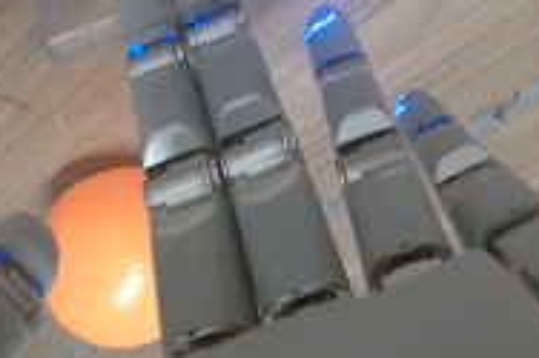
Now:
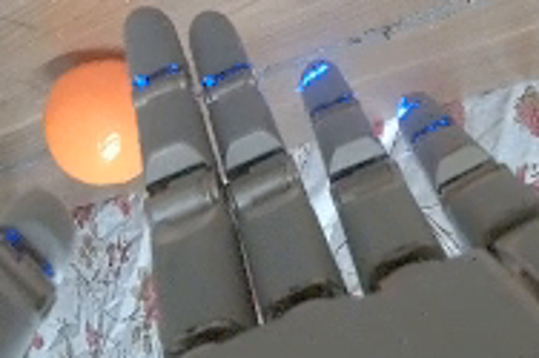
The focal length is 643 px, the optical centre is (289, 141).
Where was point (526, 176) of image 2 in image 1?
out of view
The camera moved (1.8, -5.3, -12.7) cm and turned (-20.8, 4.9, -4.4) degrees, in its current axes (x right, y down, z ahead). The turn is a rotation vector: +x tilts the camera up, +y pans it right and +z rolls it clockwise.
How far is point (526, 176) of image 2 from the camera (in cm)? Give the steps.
Same point in image 1: out of view, so can't triangulate
Estimated depth ≈ 62.9 cm
